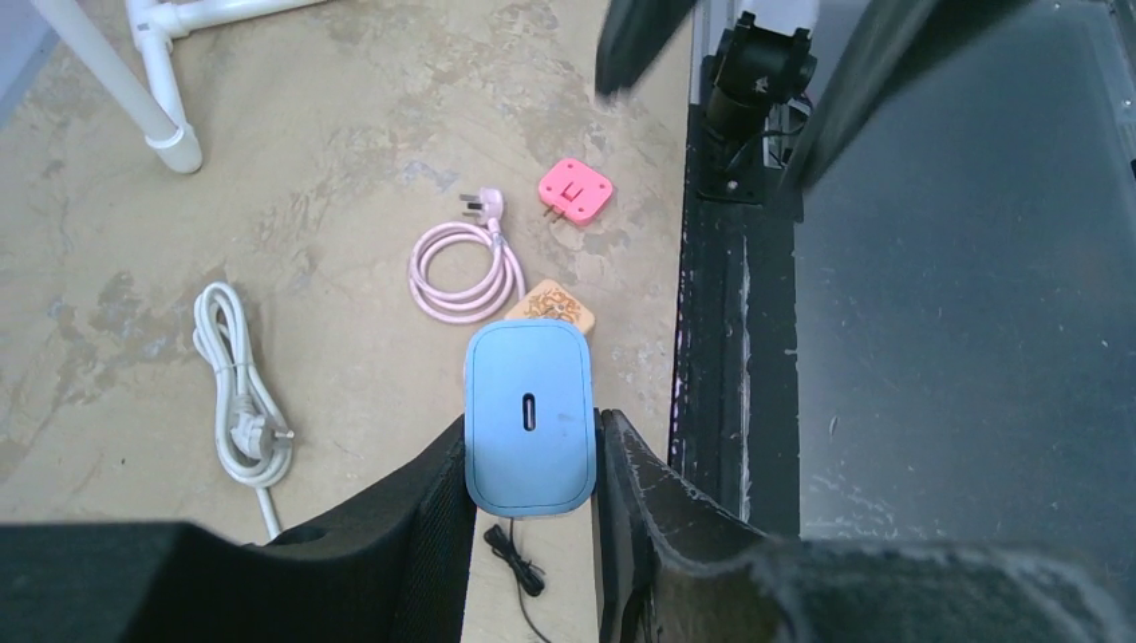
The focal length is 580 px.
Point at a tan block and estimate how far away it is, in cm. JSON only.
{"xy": [563, 304], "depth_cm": 44.9}
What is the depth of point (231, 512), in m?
0.456
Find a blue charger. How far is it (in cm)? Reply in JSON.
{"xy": [531, 415], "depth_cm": 12.3}
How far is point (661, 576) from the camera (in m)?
0.061
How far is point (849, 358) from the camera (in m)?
0.534
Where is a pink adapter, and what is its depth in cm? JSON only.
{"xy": [576, 190], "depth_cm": 57.8}
